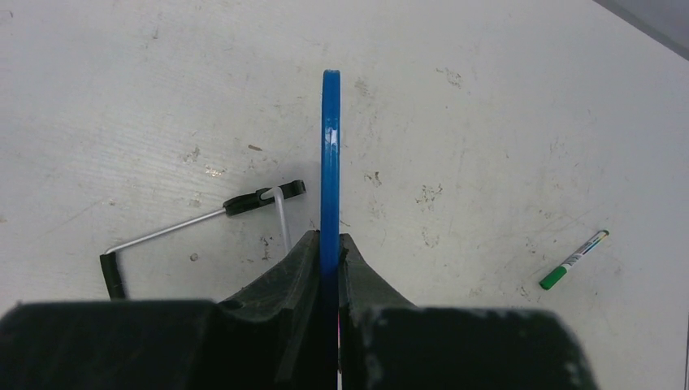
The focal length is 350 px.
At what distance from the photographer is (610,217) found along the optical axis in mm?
499

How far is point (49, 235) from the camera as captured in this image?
0.265 metres

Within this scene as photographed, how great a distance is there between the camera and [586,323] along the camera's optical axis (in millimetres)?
470

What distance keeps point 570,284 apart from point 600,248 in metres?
0.077

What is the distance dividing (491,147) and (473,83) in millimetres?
80

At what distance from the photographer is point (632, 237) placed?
514 mm

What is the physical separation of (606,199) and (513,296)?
21.9 centimetres

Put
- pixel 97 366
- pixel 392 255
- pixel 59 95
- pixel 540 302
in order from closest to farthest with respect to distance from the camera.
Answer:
pixel 97 366 → pixel 59 95 → pixel 392 255 → pixel 540 302

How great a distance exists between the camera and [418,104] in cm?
39.1

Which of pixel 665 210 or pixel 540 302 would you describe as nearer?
pixel 540 302

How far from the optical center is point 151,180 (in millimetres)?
292

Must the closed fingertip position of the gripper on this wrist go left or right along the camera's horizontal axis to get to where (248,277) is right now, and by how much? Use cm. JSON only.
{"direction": "left", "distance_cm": 8.0}

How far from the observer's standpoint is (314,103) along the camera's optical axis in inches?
13.66

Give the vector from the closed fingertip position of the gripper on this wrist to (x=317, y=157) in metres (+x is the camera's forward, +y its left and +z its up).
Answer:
(0.195, 0.020, 0.058)

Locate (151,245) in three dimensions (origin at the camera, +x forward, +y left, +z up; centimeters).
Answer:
(28.9, 15.8, -3.8)

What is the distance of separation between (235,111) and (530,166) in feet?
1.196

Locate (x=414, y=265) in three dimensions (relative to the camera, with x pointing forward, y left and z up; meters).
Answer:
(0.378, -0.078, -0.071)

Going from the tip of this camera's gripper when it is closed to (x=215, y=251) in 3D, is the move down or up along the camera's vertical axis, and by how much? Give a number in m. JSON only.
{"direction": "down", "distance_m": 0.029}

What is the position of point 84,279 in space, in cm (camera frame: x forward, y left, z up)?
(27.1, 20.1, -6.3)

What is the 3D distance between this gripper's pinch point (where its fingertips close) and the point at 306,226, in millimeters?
191

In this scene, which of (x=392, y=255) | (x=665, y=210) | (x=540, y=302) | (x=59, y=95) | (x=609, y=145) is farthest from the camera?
(x=665, y=210)

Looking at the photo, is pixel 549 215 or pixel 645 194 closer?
pixel 549 215

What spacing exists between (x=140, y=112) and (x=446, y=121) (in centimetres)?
30.9

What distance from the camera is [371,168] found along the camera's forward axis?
36.6 cm

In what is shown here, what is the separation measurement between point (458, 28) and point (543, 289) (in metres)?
0.340

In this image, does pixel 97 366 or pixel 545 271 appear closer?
pixel 97 366

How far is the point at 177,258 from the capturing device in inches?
11.64
